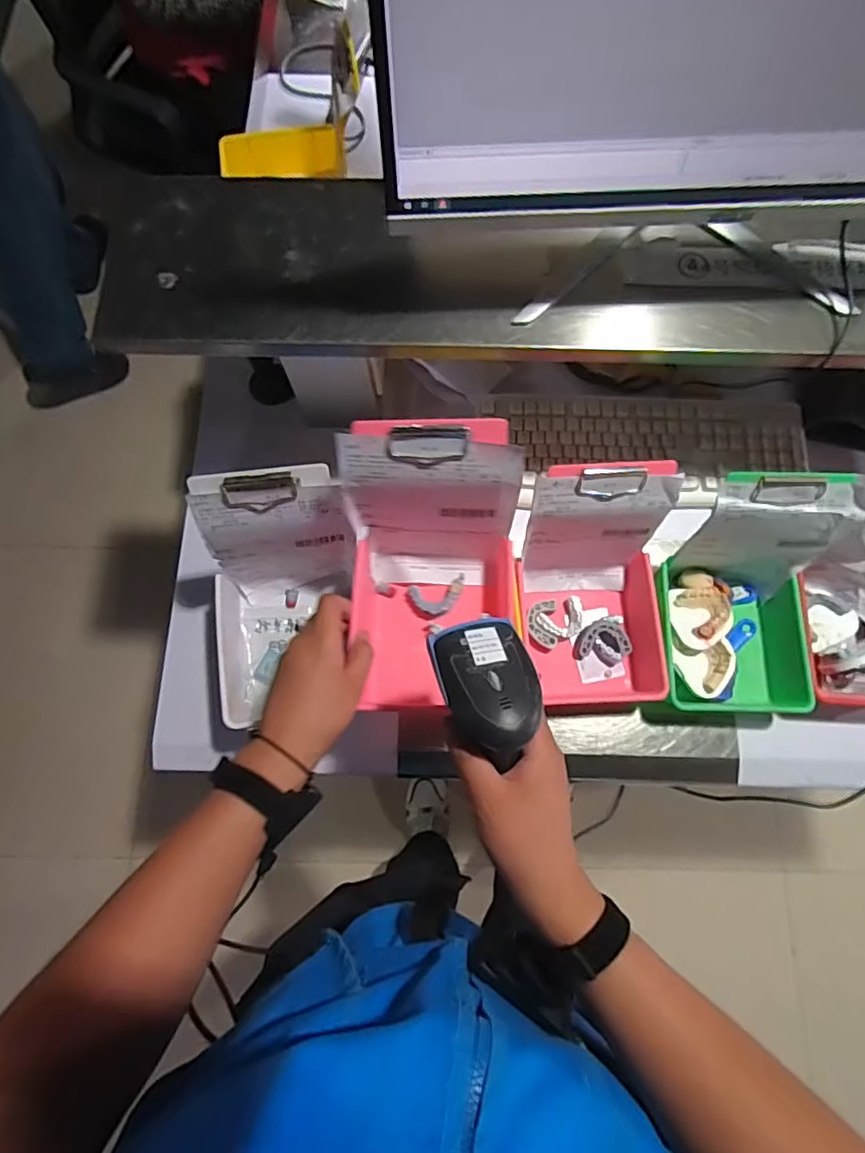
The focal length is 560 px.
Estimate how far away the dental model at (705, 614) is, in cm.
65.0
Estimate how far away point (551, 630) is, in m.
0.668
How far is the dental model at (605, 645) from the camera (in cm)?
67.2
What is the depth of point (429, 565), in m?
0.440
